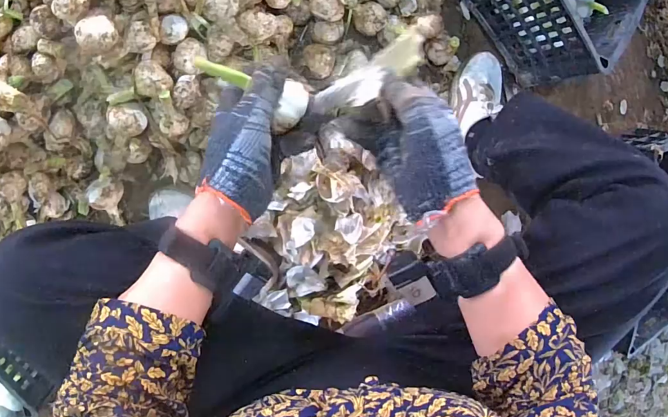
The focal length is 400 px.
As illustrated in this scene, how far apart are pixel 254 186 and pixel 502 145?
14.57 inches

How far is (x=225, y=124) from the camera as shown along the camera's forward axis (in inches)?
11.38

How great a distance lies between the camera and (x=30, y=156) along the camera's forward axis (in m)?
0.47

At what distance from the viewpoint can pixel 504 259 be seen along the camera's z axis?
288 mm

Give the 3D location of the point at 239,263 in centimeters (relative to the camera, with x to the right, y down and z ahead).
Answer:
(-7.9, 4.7, 32.9)

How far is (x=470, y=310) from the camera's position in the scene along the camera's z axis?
1.005ft

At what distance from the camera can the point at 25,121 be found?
41.5cm

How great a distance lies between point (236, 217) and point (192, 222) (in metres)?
0.03

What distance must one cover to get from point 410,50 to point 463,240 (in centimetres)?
15.5

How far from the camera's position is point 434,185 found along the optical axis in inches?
11.12

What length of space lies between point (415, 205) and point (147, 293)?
21.2 centimetres

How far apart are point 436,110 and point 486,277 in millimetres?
128

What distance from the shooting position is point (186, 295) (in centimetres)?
27.1

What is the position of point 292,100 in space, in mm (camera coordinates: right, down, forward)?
(-31, -87, 314)

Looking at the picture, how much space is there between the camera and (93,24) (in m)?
0.37

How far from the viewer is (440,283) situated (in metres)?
0.31

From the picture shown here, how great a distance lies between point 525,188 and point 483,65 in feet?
0.93

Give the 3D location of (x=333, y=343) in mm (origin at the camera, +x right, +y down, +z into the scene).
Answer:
(4, 136, 386)
